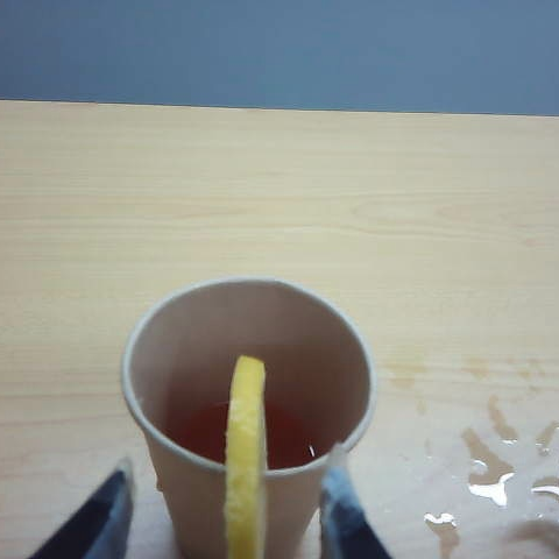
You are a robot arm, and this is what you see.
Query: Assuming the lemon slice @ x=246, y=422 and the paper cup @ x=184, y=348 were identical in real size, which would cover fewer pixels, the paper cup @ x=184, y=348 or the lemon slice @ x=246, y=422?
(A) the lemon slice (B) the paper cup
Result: B
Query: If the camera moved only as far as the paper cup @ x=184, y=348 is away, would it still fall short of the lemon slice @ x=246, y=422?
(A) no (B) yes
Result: A
